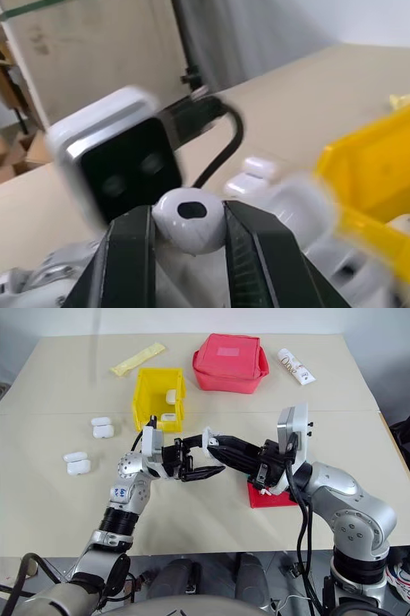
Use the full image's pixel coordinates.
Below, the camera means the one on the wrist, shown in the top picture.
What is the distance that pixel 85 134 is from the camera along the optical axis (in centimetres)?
17.5

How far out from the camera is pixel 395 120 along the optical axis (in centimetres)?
43.4

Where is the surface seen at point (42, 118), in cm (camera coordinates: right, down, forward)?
(-42.9, -9.5, 117.2)

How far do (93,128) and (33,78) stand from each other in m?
1.044

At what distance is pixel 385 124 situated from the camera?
427 mm

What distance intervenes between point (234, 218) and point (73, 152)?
0.319 ft

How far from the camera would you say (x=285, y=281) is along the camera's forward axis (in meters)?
0.068

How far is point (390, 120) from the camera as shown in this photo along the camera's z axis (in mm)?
430

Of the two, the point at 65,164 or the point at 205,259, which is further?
the point at 65,164

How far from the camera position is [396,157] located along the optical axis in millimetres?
444

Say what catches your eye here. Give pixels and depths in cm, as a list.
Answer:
- earbuds (189, 218): 9.8 cm

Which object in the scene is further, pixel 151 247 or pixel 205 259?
pixel 205 259

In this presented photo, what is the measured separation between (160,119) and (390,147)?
31.8cm

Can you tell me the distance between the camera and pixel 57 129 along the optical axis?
0.176 metres

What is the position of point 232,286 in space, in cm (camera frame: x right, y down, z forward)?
(0.5, 2.5, 8.5)

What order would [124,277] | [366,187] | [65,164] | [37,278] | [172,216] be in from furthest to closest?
1. [366,187]
2. [37,278]
3. [65,164]
4. [172,216]
5. [124,277]

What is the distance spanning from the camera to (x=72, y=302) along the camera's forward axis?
6.6 cm
